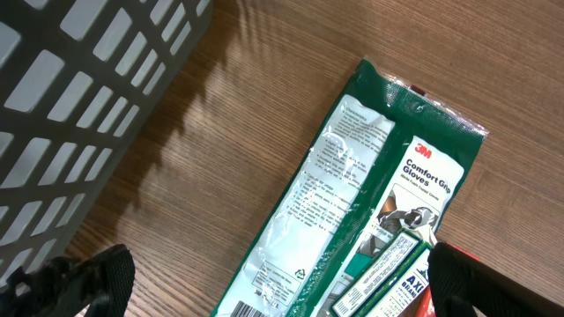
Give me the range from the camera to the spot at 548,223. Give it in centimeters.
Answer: about 26.0 cm
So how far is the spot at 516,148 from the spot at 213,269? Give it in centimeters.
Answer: about 30.0 cm
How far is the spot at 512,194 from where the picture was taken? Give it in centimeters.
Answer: about 26.1 cm
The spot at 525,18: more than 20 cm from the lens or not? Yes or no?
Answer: yes
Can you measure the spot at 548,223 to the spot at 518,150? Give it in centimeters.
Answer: about 7.1 cm
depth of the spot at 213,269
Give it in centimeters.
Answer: about 24.7 cm
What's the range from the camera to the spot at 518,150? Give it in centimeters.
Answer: about 26.6 cm
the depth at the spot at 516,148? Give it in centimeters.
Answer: about 26.6 cm
